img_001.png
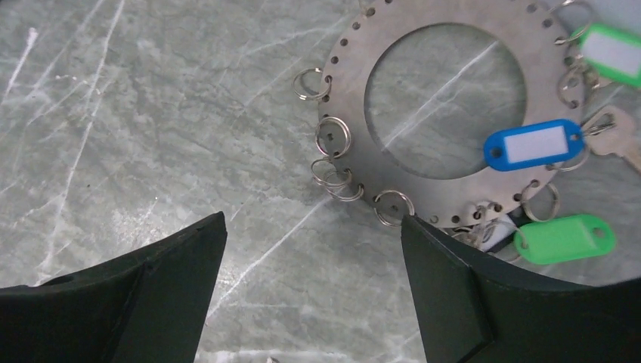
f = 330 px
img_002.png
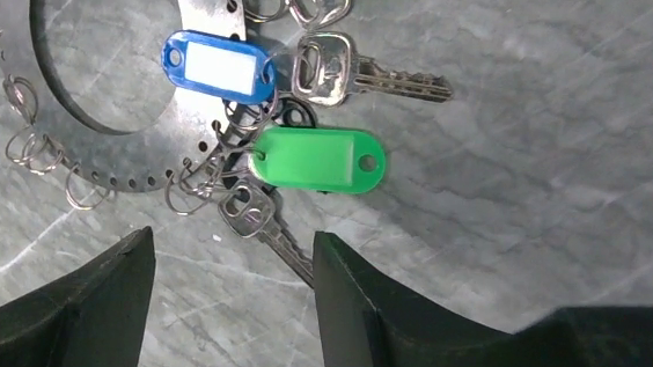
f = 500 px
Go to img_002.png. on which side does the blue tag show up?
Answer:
left
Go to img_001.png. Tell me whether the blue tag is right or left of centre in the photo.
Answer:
right
